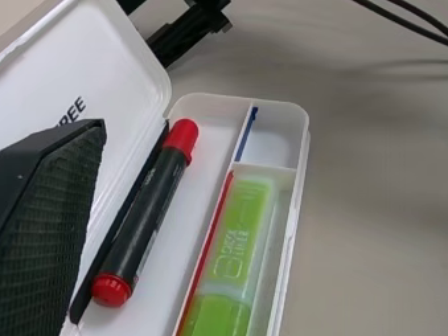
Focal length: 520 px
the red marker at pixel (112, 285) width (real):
17 millimeters
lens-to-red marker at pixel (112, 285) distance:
221 millimeters
